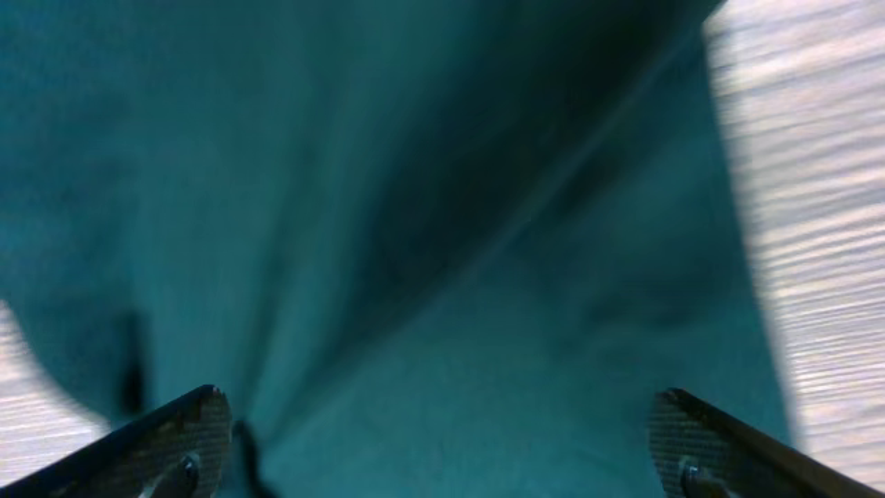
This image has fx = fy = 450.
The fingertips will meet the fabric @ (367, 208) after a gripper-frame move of 2.7 centimeters to the left, 1.4 centimeters up and 8.8 centimeters forward.
